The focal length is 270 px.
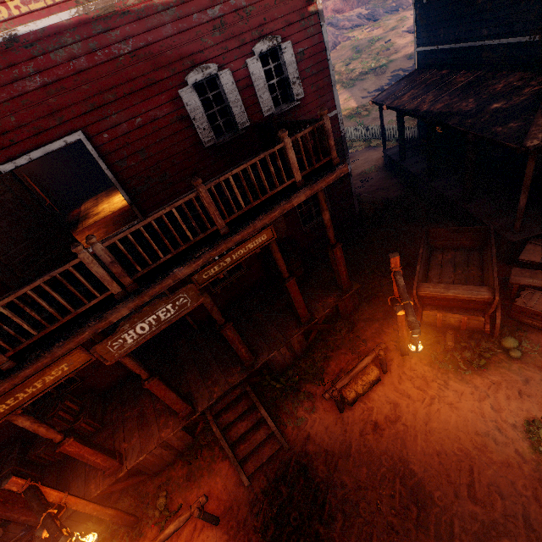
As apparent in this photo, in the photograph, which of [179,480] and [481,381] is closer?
[481,381]

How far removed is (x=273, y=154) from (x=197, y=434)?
27.6ft

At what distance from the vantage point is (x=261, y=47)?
7086mm

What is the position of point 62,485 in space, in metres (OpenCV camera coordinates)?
(-5.17, 5.32, 6.71)

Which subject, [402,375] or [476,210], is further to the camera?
[476,210]

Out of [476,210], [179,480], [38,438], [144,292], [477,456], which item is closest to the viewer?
[144,292]

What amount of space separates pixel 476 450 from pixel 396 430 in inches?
56.0

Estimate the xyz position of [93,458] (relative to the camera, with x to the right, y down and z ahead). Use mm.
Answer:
(-3977, 4204, 6074)

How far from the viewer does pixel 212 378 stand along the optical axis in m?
7.56

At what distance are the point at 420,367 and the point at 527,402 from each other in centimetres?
198

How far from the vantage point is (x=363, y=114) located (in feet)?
82.1

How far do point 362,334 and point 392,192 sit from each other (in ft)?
28.4

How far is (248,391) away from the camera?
6.97 meters

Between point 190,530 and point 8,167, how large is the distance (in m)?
8.62

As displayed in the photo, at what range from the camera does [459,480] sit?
16.7 feet

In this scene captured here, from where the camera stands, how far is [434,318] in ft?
20.5

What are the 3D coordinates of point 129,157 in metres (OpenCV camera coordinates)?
(-3.45, -2.76, 6.62)

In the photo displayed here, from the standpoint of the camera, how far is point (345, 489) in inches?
219

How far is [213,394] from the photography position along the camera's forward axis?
7.18m

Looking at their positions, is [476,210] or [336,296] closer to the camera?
[336,296]

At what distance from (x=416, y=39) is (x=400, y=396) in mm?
15340

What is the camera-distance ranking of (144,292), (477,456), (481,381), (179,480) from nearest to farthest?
(144,292)
(477,456)
(481,381)
(179,480)

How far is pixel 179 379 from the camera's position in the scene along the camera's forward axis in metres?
7.95
